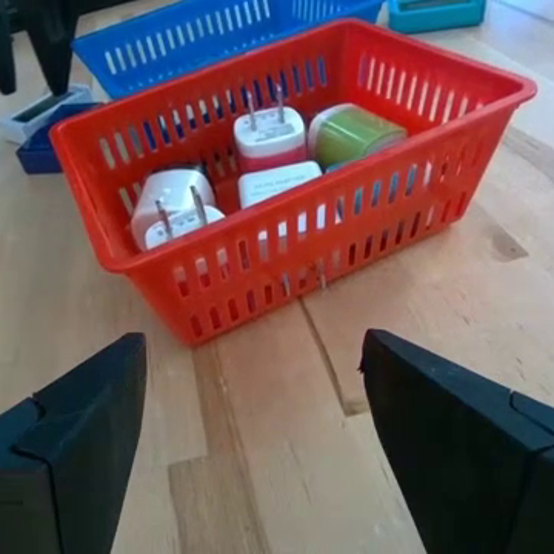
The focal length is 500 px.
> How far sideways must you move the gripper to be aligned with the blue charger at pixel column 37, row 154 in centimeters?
left by 12.1
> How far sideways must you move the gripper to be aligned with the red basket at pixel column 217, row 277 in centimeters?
left by 1.1
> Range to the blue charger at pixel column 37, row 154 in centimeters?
30.2
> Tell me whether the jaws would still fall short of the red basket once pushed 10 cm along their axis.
no
